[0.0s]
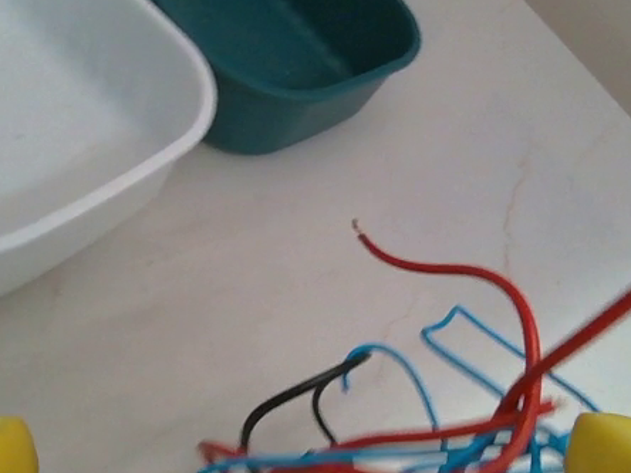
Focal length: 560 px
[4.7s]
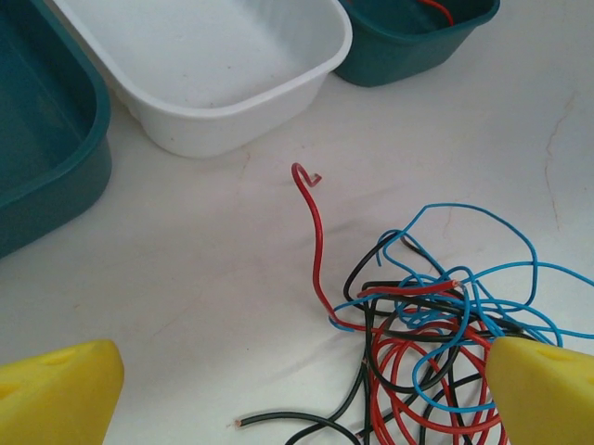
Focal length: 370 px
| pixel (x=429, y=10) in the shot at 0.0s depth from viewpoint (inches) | 20 |
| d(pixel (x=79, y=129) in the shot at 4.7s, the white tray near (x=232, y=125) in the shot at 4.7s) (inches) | 4 |
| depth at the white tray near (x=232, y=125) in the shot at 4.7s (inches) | 9 |
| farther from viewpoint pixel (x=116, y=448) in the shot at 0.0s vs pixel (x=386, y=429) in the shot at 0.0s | pixel (x=386, y=429) in the shot at 0.0s |
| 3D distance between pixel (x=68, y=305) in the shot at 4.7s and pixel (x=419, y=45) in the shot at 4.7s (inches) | 12 |
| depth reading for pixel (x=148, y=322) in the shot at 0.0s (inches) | 10 |
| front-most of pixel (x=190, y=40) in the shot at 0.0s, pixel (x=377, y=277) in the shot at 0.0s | pixel (x=190, y=40) in the shot at 0.0s |
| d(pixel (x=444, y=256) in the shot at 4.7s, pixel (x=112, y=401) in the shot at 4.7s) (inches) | 9 |
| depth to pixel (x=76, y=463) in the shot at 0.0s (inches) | 8 |
